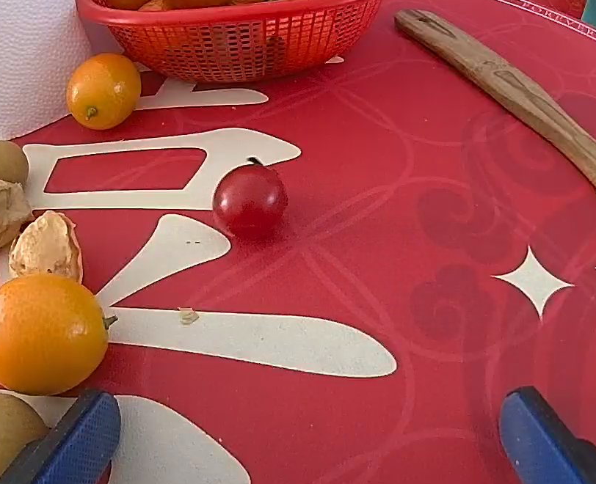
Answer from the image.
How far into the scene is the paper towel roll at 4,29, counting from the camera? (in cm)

Depth: 15.3cm.

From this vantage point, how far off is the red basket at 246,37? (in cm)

It's about 16.8cm away.

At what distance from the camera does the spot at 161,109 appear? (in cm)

Estimated at 19.6cm.

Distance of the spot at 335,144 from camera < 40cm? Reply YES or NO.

YES

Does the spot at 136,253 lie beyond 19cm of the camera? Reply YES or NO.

NO

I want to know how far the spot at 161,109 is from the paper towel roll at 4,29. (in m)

Looks like 0.087m.

